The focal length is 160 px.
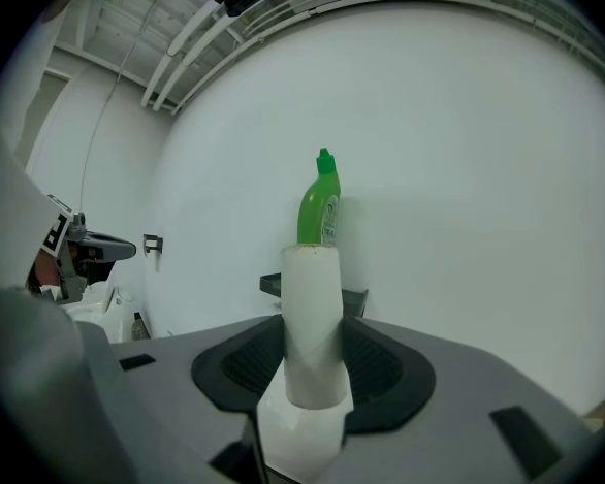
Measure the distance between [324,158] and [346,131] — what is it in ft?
0.455

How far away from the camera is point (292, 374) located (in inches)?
3.99

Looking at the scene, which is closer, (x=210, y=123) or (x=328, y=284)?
(x=328, y=284)

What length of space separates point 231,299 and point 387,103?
647mm

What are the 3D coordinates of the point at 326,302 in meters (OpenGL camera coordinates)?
(0.016, -0.042, -0.102)

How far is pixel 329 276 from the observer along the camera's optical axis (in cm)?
10.5

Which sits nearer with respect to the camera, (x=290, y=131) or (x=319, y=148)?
(x=319, y=148)

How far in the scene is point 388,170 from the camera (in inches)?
9.90

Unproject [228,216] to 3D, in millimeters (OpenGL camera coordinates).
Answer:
(-226, 78, -451)

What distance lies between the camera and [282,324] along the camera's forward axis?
10.6 cm

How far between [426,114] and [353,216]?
0.933ft

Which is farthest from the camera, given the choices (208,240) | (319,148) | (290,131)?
(208,240)

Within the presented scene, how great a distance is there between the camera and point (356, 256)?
27.2 cm

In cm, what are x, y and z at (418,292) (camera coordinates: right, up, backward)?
(19.3, -8.6, -21.5)

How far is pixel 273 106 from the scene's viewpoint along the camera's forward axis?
42.2 cm

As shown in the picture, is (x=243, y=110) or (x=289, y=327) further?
(x=243, y=110)

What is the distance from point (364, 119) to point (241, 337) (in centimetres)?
42.1

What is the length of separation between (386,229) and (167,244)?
100.1 cm

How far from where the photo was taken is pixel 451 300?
18.6 centimetres

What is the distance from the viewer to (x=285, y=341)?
0.106 metres

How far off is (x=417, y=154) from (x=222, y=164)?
0.593 meters

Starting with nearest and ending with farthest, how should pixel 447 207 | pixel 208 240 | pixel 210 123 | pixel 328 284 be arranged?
pixel 328 284 → pixel 447 207 → pixel 208 240 → pixel 210 123

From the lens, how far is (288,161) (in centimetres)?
36.2
